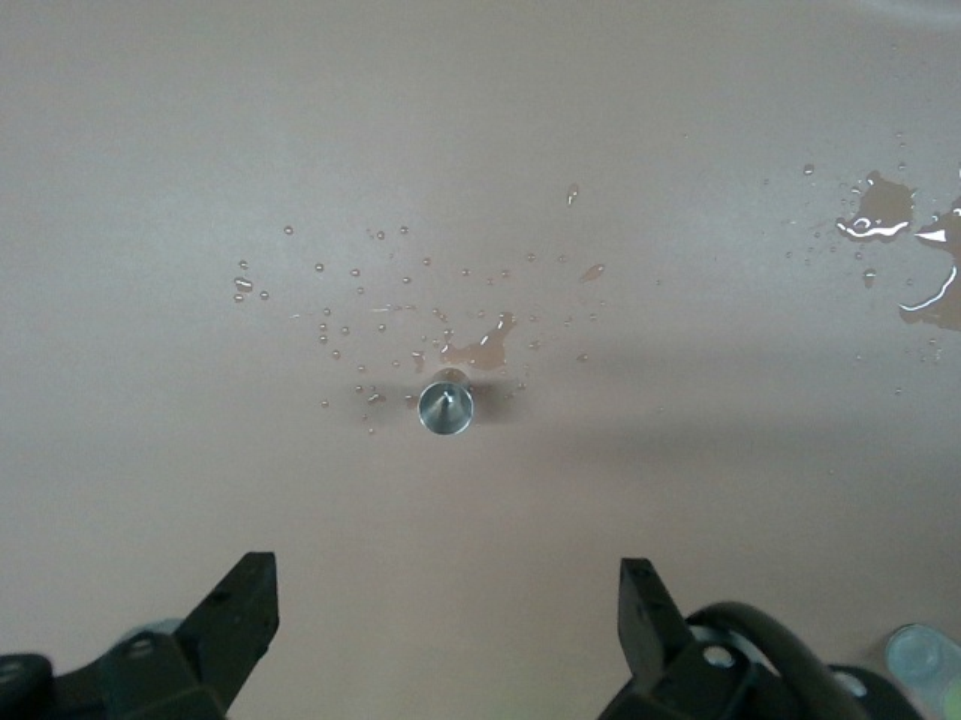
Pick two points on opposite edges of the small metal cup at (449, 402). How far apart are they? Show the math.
Real size ≈ 4.8 cm
Opposite edges: (419, 402), (473, 402)
Apparent size = 473 - 419 = 54 px
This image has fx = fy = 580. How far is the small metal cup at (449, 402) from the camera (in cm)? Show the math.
Depth = focal length · real size / apparent size = 580 · 4.8 / 54 = 51.6 cm
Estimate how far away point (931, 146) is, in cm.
59.4
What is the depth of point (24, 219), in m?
0.59
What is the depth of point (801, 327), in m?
0.62
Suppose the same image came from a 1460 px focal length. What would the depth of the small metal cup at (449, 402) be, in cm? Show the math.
Depth = focal length · real size / apparent size = 1460 · 4.8 / 54 = 129.8 cm
